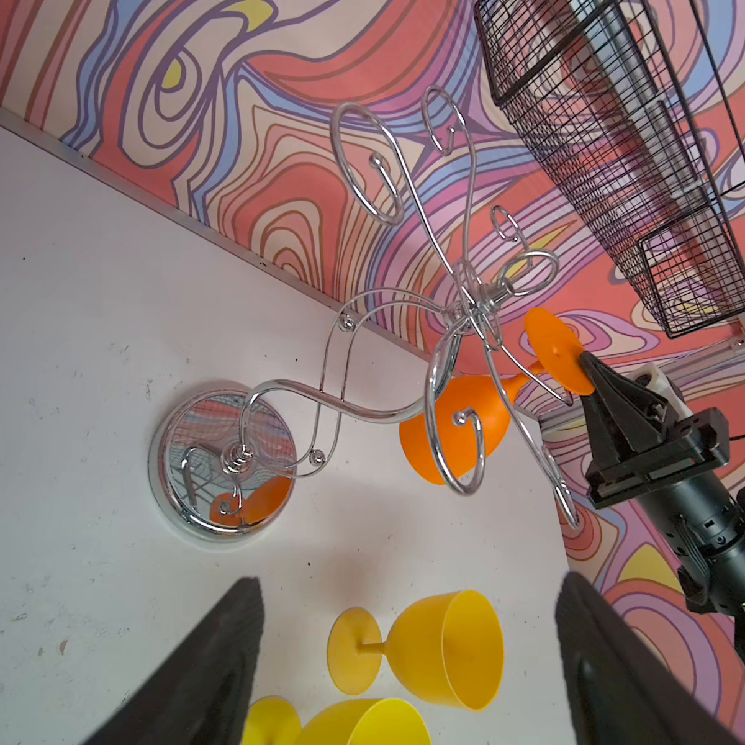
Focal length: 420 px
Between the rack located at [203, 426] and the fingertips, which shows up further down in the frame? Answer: the fingertips
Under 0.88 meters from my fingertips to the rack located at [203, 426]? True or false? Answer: true
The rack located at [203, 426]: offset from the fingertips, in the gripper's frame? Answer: 0.200 meters to the left, 0.153 meters down, 0.295 meters forward
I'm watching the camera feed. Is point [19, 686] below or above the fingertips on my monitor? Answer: below
